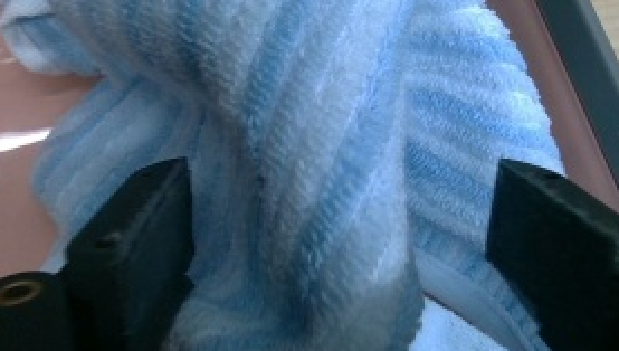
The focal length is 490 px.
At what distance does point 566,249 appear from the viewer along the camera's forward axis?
3.00 inches

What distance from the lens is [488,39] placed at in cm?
9.6

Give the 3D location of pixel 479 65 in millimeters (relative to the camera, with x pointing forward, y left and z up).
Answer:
(97, -34, 22)

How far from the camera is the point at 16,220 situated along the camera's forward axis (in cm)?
15.3

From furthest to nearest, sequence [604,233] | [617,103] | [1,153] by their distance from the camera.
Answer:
[1,153], [617,103], [604,233]

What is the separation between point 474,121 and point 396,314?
0.150 ft

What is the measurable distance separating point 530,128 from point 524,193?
0.02 m

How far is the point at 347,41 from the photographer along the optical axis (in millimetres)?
76

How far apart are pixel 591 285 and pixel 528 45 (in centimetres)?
8.9

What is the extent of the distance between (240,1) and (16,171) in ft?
0.38

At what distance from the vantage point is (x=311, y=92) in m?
0.07

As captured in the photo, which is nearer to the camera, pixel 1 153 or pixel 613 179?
pixel 613 179

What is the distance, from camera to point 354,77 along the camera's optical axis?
0.07 m

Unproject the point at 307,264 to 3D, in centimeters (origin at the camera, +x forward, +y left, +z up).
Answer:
(7.3, 0.0, -1.3)

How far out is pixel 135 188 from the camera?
0.269 feet

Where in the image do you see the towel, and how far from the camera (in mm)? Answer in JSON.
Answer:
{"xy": [329, 95], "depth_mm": 74}

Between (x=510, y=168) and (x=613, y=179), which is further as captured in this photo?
(x=613, y=179)

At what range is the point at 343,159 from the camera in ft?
0.24
